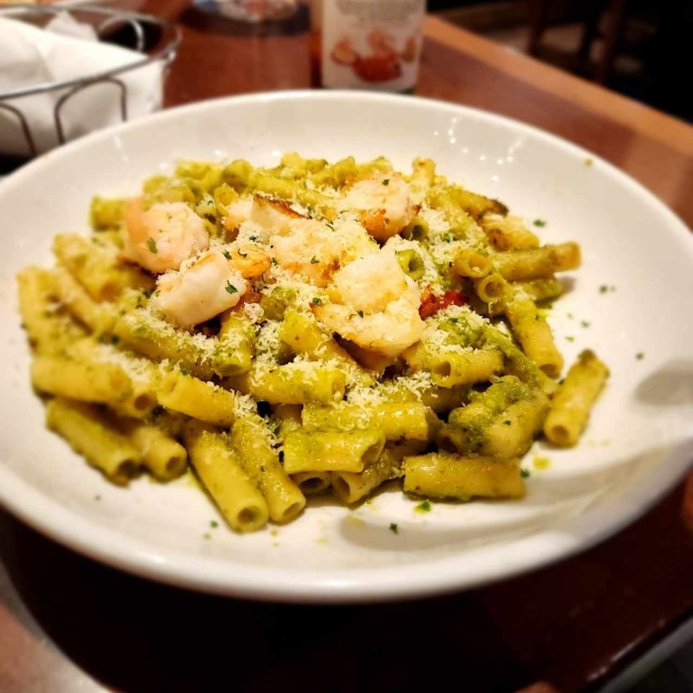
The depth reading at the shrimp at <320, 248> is 39 cm.
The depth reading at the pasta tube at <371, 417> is 36 cm.
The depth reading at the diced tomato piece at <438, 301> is 40 cm.
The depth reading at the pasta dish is 37 cm.
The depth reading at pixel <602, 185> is 45 cm.
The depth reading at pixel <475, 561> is 30 cm.
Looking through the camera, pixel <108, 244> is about 43 cm away.
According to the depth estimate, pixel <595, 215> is 45 cm from the camera.
